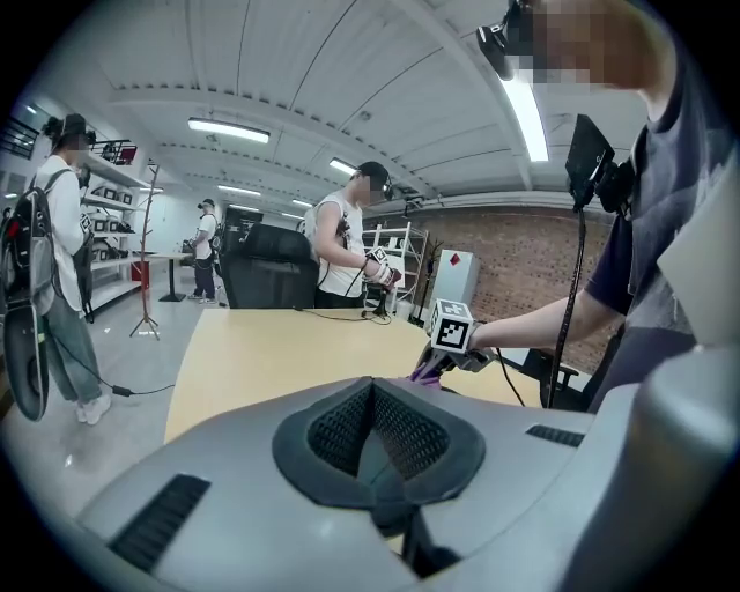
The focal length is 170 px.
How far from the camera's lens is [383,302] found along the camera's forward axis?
42.30 inches

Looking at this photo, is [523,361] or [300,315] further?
[523,361]

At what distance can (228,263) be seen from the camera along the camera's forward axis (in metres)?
0.64

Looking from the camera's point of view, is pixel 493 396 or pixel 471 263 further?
pixel 471 263

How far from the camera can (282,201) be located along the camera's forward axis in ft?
14.76

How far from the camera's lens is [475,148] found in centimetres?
173.3

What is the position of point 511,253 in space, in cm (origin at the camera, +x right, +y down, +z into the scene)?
(229.0, -66.0, 234.0)

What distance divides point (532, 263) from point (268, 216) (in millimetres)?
6319

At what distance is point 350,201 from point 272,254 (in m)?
0.52

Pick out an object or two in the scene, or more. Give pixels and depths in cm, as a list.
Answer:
- table (267, 348): 47.4 cm

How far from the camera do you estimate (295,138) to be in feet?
7.07

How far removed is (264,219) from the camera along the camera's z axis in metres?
4.65

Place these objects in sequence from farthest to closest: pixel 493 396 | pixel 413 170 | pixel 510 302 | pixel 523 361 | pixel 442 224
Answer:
pixel 442 224
pixel 413 170
pixel 510 302
pixel 523 361
pixel 493 396

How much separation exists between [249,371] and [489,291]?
3.25 metres

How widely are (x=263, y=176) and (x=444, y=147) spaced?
417.2 cm

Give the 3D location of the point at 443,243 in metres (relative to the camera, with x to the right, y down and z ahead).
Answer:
(1.496, -1.045, 3.335)

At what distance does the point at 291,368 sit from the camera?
1.375 feet

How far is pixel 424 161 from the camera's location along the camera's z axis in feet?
7.85
